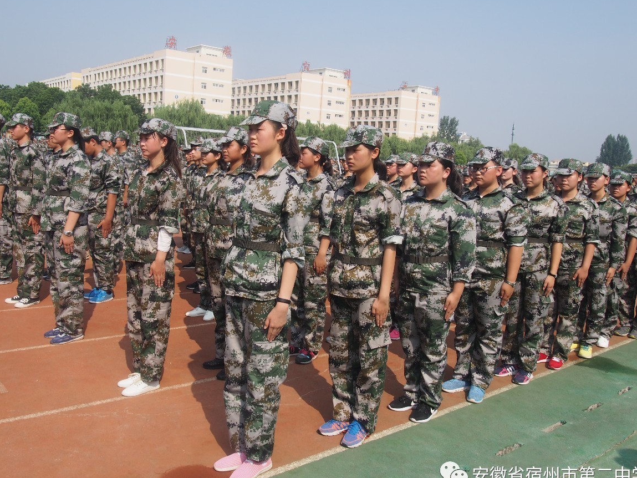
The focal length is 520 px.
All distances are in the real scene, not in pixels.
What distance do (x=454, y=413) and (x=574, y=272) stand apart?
240cm

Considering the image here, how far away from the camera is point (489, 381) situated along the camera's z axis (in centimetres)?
467

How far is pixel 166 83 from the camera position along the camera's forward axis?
253ft

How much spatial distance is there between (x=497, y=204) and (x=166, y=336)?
10.1 feet

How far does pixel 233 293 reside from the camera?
10.2 ft

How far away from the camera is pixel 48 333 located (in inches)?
215

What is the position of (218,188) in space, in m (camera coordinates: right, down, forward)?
(-1.01, -0.51, 5.29)

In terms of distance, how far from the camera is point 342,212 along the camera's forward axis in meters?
3.68

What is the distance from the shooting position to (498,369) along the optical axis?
5.32 meters

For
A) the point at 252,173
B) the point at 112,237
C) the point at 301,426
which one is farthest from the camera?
the point at 112,237

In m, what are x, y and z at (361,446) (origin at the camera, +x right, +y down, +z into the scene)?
(0.30, 1.45, 3.62)

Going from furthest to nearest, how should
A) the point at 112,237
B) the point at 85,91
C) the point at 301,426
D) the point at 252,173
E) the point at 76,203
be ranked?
1. the point at 85,91
2. the point at 112,237
3. the point at 76,203
4. the point at 301,426
5. the point at 252,173

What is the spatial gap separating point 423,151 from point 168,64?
80205 millimetres

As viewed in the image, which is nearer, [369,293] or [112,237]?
[369,293]

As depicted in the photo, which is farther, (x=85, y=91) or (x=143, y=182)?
(x=85, y=91)

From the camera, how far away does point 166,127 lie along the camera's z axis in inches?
167

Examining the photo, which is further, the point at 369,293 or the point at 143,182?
the point at 143,182

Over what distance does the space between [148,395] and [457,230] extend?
280cm

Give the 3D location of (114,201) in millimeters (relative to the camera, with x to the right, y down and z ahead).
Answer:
(-2469, -460, 6302)

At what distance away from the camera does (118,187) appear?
21.6 ft

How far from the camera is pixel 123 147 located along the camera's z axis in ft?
31.4

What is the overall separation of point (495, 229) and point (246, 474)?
2934mm

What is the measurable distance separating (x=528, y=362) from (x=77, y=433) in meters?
4.03
